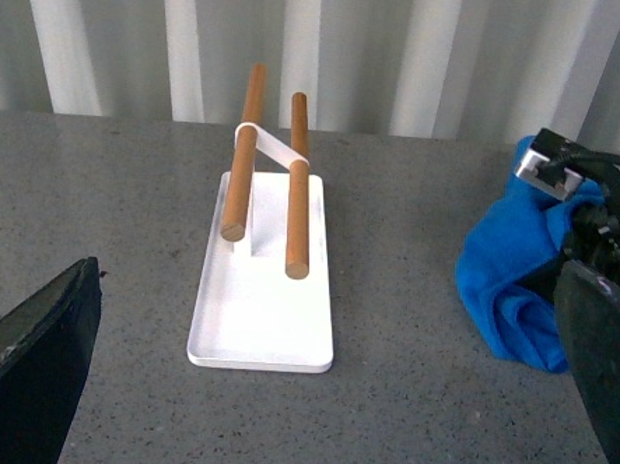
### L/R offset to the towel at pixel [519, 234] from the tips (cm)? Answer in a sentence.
The TCP must translate sideways to align with the towel at pixel [519, 234], by 18.1 centimetres right.

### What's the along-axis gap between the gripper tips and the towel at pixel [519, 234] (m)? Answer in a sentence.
The fingertips would draw even with the towel at pixel [519, 234] after a forward move of 0.265 metres.

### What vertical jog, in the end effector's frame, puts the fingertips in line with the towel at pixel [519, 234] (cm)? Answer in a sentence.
The TCP, moving up or down in the end effector's frame to center on the towel at pixel [519, 234], needs to go 19.0 centimetres down.

